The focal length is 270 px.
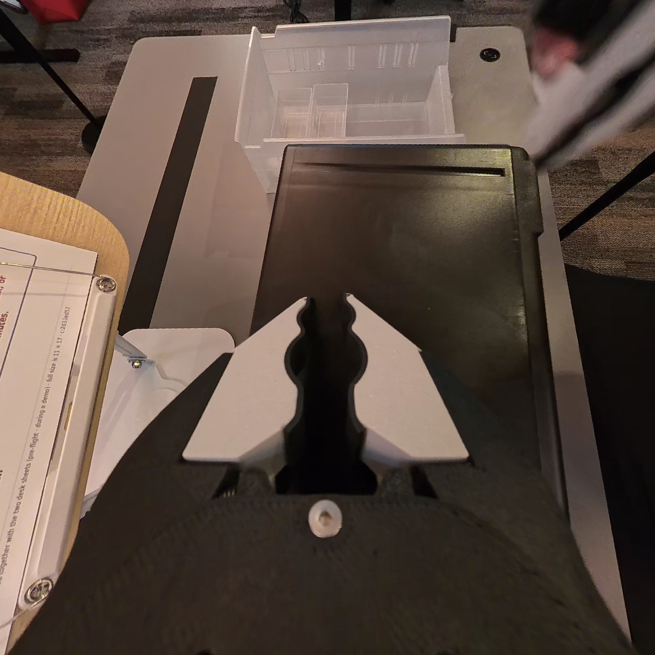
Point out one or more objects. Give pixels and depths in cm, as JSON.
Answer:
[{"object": "small drawer", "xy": [328, 109], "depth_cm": 47.6}]

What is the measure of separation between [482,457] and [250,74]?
20.12 inches

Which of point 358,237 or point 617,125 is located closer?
point 358,237

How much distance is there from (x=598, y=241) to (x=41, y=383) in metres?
1.632

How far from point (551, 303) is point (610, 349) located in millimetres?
89

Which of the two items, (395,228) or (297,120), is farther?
(297,120)

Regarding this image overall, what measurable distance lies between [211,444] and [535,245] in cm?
18.5

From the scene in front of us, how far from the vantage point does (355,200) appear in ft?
0.565

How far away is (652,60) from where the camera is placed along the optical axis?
168mm

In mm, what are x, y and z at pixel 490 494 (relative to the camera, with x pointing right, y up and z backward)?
(33, -34, -56)

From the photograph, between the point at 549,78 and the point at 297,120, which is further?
the point at 297,120

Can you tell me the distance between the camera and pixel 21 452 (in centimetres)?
17.2

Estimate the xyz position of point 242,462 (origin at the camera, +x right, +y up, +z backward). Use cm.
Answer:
(-1.9, -3.1, -6.2)

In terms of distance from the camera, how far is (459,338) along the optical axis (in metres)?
0.143

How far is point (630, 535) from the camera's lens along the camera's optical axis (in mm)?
292

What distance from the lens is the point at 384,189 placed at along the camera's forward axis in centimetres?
17.3

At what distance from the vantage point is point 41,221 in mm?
207

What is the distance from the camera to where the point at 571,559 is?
0.047m
